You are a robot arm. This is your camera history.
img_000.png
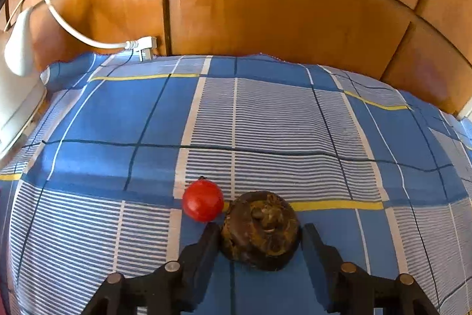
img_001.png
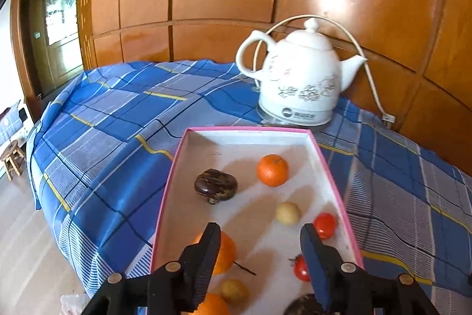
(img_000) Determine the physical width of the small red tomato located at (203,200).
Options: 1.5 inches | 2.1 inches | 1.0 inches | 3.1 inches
1.0 inches
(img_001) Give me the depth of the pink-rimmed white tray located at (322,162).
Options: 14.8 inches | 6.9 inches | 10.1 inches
10.1 inches
